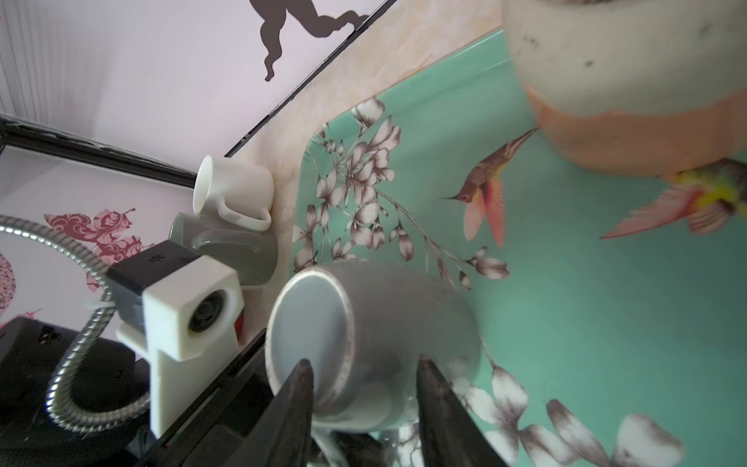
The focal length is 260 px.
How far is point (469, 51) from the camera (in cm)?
18.8
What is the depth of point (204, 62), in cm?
41.2
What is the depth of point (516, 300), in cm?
15.3
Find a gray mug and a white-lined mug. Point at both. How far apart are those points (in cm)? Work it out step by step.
Gray mug: at (242, 248), depth ≈ 32.8 cm
White-lined mug: at (234, 187), depth ≈ 35.3 cm
Offset across the image ≈ 7.8 cm
Depth offset = 35.3 - 32.8 = 2.5 cm
Distance = sqrt(offset across the image^2 + depth offset^2) = sqrt(7.8^2 + 2.5^2) = 8.2 cm
